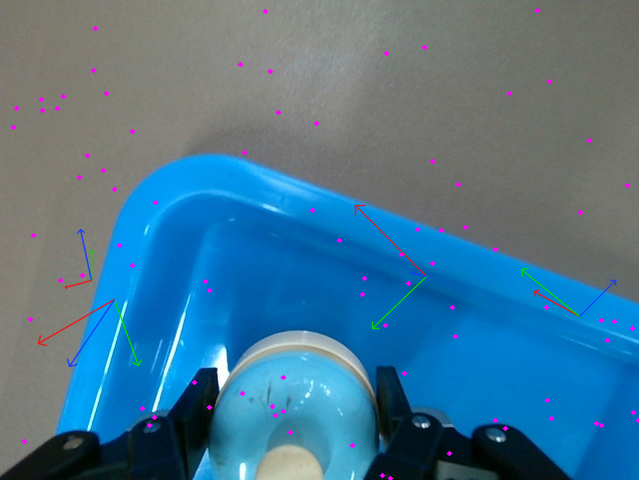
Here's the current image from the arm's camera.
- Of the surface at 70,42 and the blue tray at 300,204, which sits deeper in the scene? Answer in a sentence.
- When the surface at 70,42 and the blue tray at 300,204 are compared by camera distance, the farther is the surface at 70,42.
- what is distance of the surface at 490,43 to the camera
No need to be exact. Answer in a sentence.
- The distance from the camera to the surface at 490,43 is 6 inches.
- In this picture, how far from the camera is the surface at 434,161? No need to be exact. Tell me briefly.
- The surface at 434,161 sits 6 inches from the camera.
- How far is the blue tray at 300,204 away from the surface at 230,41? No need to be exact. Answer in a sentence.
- Going straight from the blue tray at 300,204 to the surface at 230,41 covers 3 inches.
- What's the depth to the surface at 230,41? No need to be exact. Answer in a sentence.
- Measured from the camera, the surface at 230,41 is 6 inches away.
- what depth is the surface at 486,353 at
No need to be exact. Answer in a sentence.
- The surface at 486,353 appears at a camera distance of 7 inches.
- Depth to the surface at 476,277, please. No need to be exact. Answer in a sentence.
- The z-distance from the camera to the surface at 476,277 is 5 inches.
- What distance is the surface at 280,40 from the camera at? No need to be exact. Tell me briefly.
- The surface at 280,40 sits 6 inches from the camera.
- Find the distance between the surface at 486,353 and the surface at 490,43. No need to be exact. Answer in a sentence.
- The straight-line distance between the surface at 486,353 and the surface at 490,43 is 5 inches.
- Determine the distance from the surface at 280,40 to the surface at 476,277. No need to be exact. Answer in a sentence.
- The segment joining the surface at 280,40 and the surface at 476,277 has a length of 5 inches.
